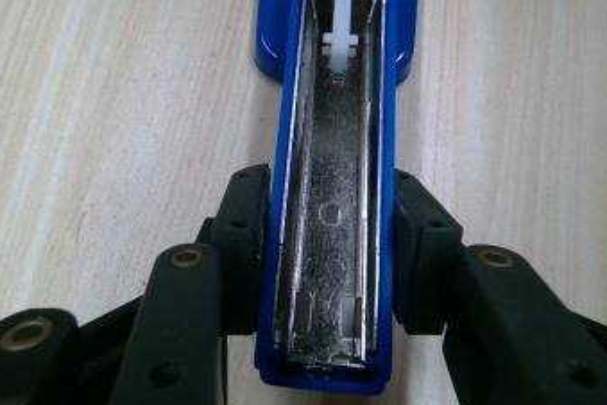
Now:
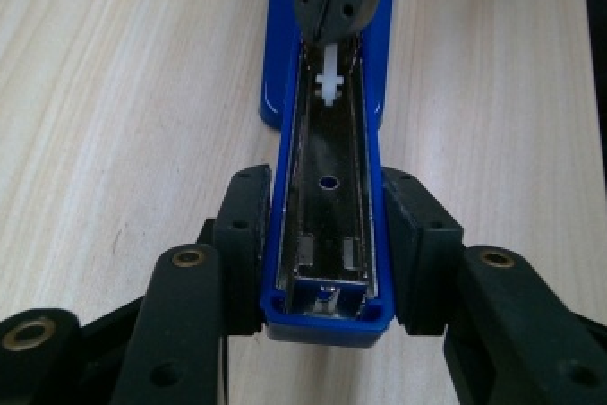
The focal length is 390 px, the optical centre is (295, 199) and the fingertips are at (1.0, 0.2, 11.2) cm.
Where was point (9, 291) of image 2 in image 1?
out of view
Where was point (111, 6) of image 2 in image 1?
out of view
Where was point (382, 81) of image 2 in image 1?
[409, 23]
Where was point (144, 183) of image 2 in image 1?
[112, 152]
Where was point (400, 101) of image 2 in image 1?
[433, 41]
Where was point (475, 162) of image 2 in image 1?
[530, 116]
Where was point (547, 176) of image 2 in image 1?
out of view
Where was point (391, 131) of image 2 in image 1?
[422, 78]
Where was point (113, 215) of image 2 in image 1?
[76, 194]
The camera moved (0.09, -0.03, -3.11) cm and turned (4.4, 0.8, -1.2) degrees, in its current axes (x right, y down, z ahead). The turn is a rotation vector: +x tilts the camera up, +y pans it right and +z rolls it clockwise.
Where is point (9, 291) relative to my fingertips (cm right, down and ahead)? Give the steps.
In image 1: out of view, so can't triangulate
Estimated depth ~ 13.8 cm
Right of the camera = (x - centre x) * depth / focal length = (9 - 295) * 13.8 / 390 = -10.1 cm
Down from the camera = (y - centre y) * depth / focal length = (291 - 199) * 13.8 / 390 = 3.3 cm
From the fingertips = (right, down, depth) - fingertips = (-10.1, 3.3, 13.8) - (1.0, 0.2, 11.2) = (-11.1, 3.1, 2.6) cm
Is that point where the fingertips would close? no
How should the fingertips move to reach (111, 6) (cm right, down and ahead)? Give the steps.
In image 1: out of view, so can't triangulate
Estimated depth ~ 18.2 cm
Right of the camera = (x - centre x) * depth / focal length = (111 - 295) * 18.2 / 390 = -8.6 cm
Down from the camera = (y - centre y) * depth / focal length = (6 - 199) * 18.2 / 390 = -9.0 cm
From the fingertips = (right, down, depth) - fingertips = (-8.6, -9.0, 18.2) - (1.0, 0.2, 11.2) = (-9.6, -9.2, 7.0) cm
Is that point where the fingertips would close? no
